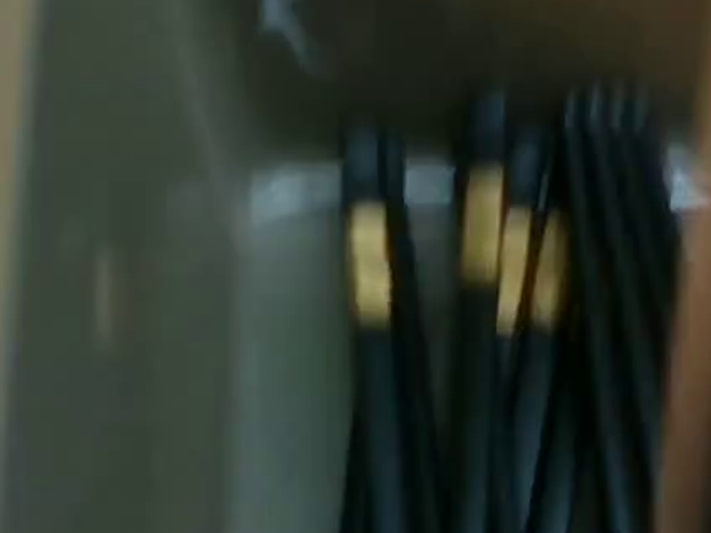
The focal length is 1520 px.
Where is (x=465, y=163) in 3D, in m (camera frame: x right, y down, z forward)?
(0.021, -0.020, 0.294)

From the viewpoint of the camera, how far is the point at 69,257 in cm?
21.6

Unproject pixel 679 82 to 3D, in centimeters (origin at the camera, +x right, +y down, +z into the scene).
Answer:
(6.1, -3.4, 29.8)

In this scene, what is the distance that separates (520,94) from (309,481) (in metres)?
0.086

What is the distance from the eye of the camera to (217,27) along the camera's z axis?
279mm

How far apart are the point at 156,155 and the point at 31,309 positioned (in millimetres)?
70

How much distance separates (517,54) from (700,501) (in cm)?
9.0

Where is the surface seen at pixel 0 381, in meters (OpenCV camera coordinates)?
(-0.045, 0.014, 0.189)

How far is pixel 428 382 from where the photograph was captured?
10.86 inches

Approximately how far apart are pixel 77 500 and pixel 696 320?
0.122m

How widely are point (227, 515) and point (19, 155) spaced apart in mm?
89

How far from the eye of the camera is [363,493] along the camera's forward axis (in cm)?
26.6

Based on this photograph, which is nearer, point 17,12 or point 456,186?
point 17,12

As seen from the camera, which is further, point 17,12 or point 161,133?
point 161,133

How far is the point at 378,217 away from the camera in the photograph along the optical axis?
0.290m

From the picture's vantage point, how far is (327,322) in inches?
11.21

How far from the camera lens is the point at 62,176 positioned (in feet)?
0.713

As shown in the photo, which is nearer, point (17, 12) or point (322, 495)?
point (17, 12)

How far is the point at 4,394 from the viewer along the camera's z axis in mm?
189

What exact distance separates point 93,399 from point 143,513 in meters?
0.028

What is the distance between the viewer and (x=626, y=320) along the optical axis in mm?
272
